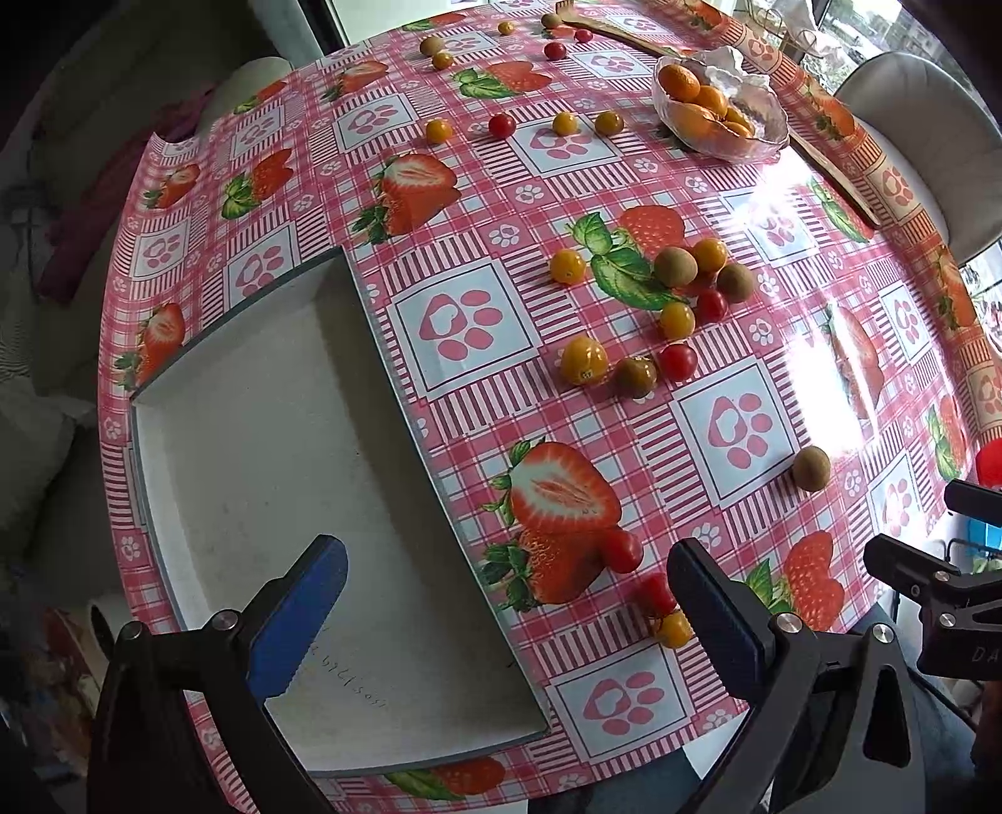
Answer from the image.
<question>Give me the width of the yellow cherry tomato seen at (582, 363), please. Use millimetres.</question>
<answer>~24 mm.</answer>
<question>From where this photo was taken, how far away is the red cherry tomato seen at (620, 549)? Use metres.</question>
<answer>~0.176 m.</answer>
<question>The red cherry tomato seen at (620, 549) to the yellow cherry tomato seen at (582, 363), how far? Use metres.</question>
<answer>~0.094 m.</answer>
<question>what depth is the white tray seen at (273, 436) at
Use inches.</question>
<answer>~8.3 in.</answer>
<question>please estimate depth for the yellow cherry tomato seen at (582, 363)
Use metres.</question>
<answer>~0.189 m.</answer>
